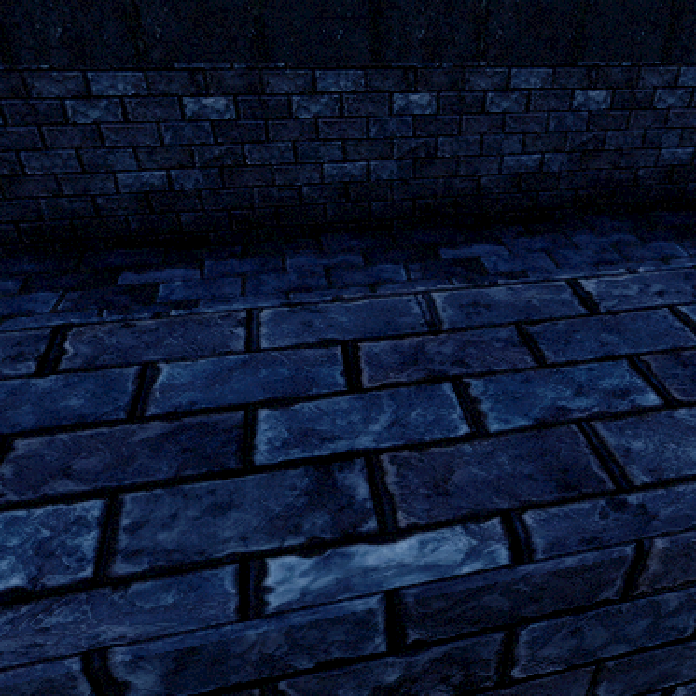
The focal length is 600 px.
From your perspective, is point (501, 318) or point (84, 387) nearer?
point (84, 387)

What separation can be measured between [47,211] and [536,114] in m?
3.38

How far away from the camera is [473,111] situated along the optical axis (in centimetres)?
411

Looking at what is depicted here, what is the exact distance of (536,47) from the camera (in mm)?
3904

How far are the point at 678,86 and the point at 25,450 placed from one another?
4.72m

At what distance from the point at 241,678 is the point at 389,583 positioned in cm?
30

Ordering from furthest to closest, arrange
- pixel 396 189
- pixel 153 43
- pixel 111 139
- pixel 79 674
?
pixel 396 189, pixel 111 139, pixel 153 43, pixel 79 674

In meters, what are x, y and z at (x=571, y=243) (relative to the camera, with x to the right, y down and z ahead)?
(1.69, -0.79, 4.28)

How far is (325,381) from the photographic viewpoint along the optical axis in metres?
1.43

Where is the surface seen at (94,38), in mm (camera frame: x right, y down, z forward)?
(-1409, -1774, 3709)

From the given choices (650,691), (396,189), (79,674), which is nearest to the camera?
(79,674)

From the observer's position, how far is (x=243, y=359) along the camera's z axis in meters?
1.52

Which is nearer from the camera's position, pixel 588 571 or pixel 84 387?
pixel 588 571

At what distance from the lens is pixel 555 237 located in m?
4.36

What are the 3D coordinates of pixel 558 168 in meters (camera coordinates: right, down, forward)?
(1.64, -1.39, 4.41)

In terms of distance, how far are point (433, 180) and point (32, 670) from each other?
3.97 meters

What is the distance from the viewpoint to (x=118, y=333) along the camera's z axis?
1643mm

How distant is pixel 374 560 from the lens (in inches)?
40.1

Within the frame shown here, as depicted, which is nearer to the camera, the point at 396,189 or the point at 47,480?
the point at 47,480

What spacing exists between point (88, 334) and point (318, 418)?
2.27ft

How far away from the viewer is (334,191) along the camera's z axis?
4.35 m

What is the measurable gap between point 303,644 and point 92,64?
3760mm

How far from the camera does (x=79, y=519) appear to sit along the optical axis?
1.15 meters
